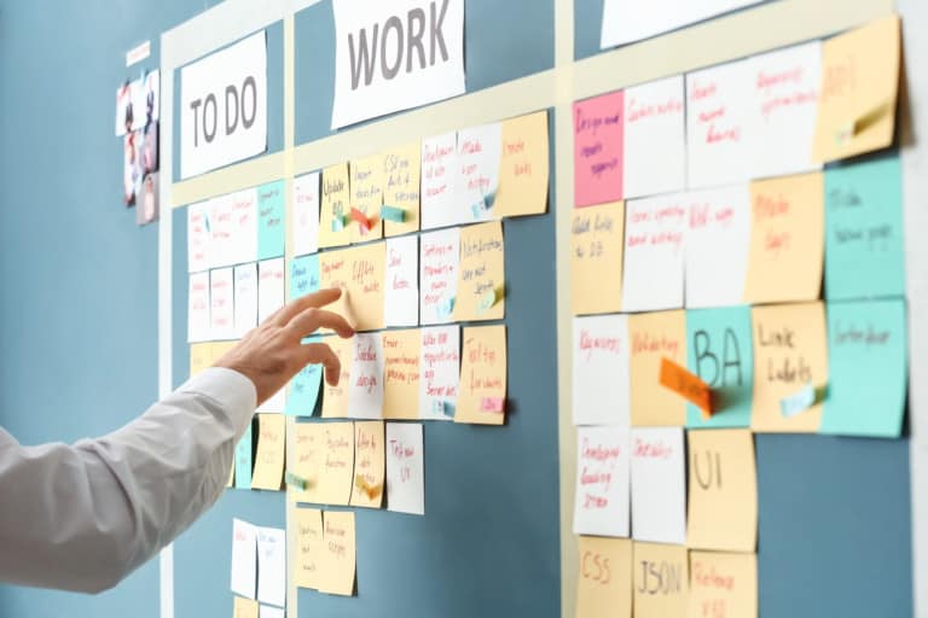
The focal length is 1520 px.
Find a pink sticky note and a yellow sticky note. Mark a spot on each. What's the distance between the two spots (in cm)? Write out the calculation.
Pink sticky note: at (598, 150), depth ≈ 100.7 cm
Yellow sticky note: at (858, 91), depth ≈ 86.9 cm
Offset in the image plane ≈ 13.8 cm
Depth offset = 100.7 − 86.9 = 13.8 cm
Straight-line distance = √(offset in the image plane² + depth offset²) = √(13.8² + 13.8²) = 19.5 cm
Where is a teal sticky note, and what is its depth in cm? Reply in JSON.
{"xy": [864, 231], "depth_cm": 86.9}
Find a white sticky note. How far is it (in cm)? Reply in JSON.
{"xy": [784, 110], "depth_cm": 90.5}
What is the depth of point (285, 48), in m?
1.294
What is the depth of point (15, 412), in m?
1.790
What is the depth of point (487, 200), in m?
1.076
